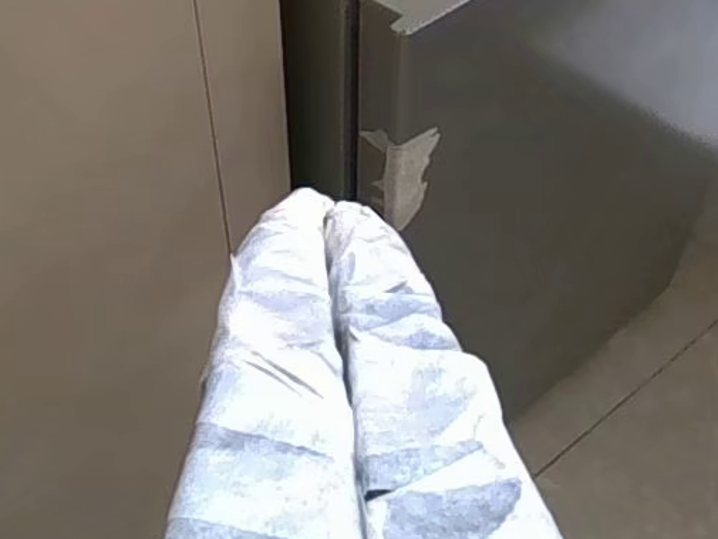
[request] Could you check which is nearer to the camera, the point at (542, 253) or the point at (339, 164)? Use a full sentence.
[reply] Of the point at (542, 253) and the point at (339, 164), the shallower in depth is the point at (339, 164).
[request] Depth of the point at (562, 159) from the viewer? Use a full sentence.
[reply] In camera coordinates, the point at (562, 159) has a depth of 904 mm.
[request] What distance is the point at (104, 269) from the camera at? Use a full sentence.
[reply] From where the picture was taken, the point at (104, 269) is about 677 mm away.
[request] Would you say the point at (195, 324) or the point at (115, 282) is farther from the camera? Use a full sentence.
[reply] Comparing the point at (195, 324) with the point at (115, 282), the object at greater depth is the point at (195, 324).
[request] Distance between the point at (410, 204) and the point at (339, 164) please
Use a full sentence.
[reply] Measured in 3D, the distance from the point at (410, 204) to the point at (339, 164) is 69 mm.
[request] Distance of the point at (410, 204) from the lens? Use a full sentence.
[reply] The depth at the point at (410, 204) is 751 mm.
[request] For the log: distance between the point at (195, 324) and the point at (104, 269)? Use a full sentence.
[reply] The Euclidean distance from the point at (195, 324) to the point at (104, 269) measures 143 mm.
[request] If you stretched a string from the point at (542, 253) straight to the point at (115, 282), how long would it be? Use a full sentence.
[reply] Going straight from the point at (542, 253) to the point at (115, 282) covers 499 mm.
